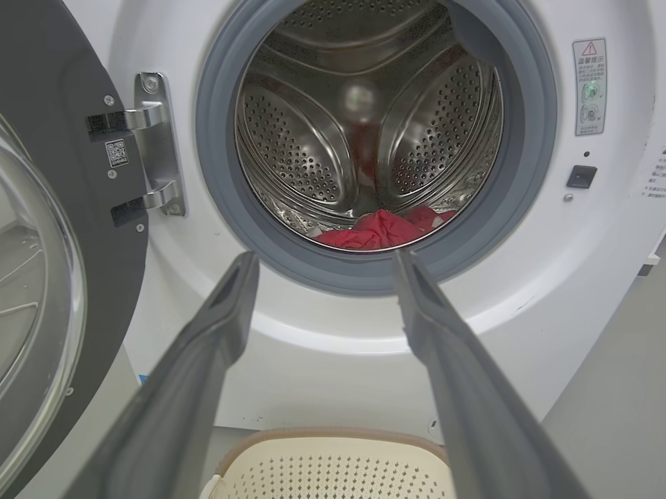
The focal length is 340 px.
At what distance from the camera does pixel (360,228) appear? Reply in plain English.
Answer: Maybe 56.2 cm.
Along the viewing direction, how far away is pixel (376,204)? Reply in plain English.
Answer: Roughly 78.5 cm.
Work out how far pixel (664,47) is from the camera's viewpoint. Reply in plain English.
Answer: About 25.1 cm from the camera.
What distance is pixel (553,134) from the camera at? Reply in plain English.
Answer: I'd estimate 31.2 cm.
